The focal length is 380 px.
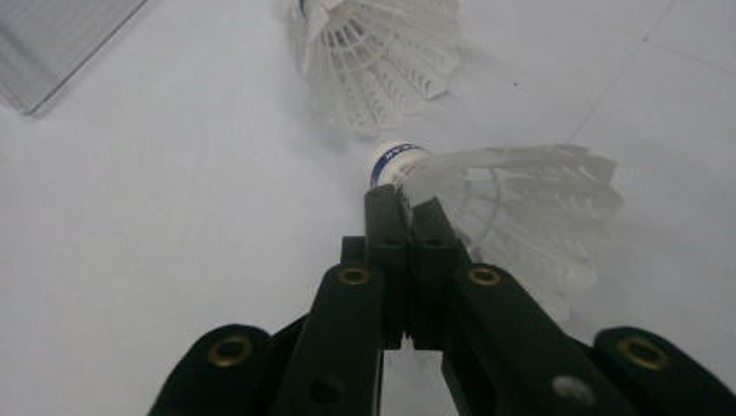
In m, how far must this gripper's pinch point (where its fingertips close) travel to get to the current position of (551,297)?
0.051

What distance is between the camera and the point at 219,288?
0.519ft

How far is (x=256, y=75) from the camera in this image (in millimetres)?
190

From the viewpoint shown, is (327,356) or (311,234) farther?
(311,234)

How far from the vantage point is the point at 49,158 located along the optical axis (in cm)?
20.2

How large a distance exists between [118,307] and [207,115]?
9.8 centimetres

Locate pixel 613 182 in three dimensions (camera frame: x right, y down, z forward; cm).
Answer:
(8.6, -0.9, 13.0)

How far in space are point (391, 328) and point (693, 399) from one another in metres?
0.051

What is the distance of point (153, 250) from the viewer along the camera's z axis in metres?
0.171

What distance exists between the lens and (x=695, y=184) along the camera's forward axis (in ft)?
0.432

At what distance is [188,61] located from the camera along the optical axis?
8.00 inches

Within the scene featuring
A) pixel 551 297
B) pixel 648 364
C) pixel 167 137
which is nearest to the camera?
pixel 648 364

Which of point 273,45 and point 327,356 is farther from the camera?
point 273,45

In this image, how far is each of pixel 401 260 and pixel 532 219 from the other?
0.210 feet

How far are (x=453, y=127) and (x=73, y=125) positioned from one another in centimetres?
20.4

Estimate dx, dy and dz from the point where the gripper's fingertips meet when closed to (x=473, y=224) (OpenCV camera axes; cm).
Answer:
(2.7, -0.3, 1.7)

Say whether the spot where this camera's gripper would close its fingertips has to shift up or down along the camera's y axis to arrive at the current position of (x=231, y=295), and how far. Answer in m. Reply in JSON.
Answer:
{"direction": "down", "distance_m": 0.028}

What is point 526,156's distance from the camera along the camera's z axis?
0.127m

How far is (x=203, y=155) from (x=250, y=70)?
5.0 cm

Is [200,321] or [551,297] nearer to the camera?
[551,297]

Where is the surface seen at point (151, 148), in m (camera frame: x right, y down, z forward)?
(-0.109, -0.031, 0.190)

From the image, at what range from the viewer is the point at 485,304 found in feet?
0.218

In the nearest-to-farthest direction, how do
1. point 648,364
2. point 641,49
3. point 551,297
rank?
1. point 648,364
2. point 551,297
3. point 641,49

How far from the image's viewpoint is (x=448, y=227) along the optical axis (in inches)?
3.48

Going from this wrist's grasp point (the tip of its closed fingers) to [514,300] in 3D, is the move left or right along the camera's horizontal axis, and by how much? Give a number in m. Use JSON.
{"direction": "right", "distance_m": 0.018}

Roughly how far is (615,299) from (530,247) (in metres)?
0.036

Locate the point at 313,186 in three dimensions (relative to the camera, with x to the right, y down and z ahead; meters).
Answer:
(-0.023, -0.010, 0.163)
